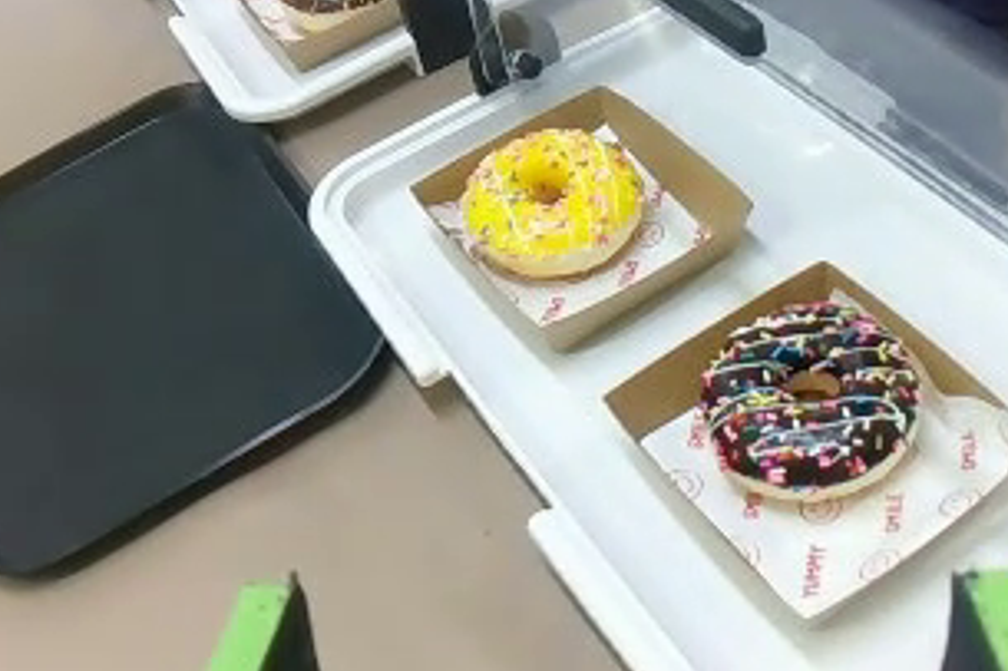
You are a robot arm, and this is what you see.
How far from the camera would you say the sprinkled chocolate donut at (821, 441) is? approx. 45.1 cm
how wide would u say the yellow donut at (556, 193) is approx. 8.9 cm
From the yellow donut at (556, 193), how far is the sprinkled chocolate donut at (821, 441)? approx. 20.9 cm
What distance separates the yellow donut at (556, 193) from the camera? approx. 60.3 cm
